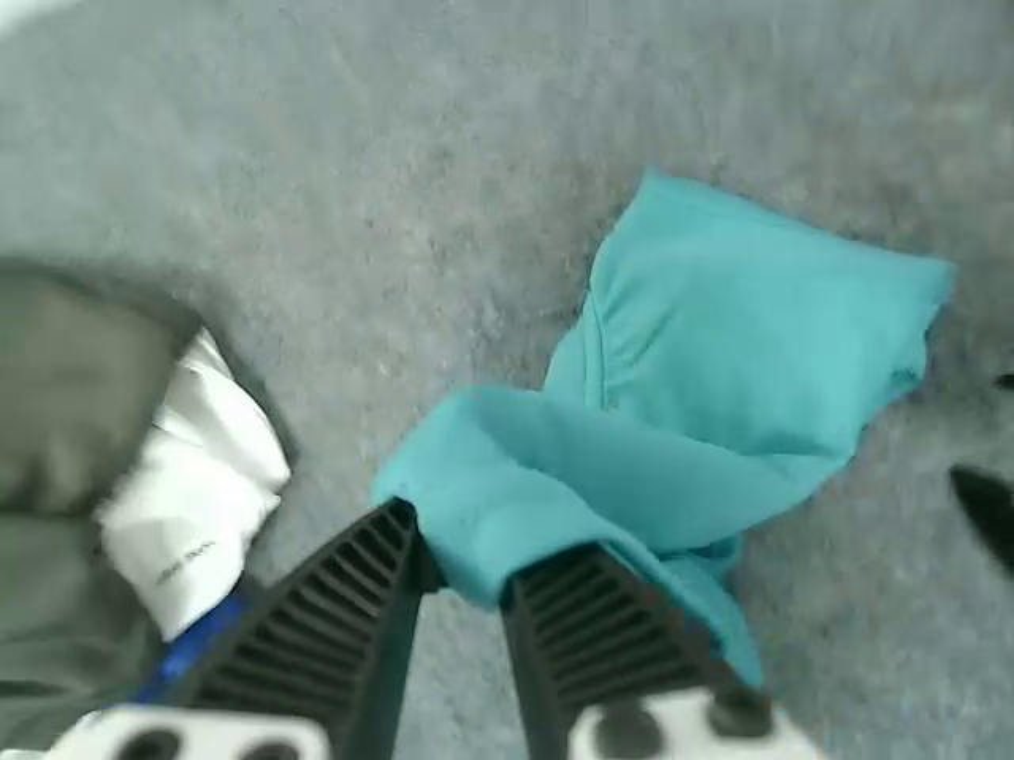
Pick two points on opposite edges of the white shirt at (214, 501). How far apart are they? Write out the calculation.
Physical span: about 5.5 cm
Edges: (138, 459), (260, 526)
Span in pixels = sqrt((260 - 138)^2 + (526 - 459)^2) = 139 px
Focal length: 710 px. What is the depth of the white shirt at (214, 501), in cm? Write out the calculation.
Depth = focal length * physical span / span in pixels = 710 * 5.5 / 139 = 28.1 cm
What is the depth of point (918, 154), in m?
0.30
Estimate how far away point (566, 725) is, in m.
0.08
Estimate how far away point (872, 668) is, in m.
0.27
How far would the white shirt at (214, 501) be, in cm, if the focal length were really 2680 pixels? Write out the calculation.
Depth = focal length * physical span / span in pixels = 2680 * 5.5 / 139 = 106.0 cm
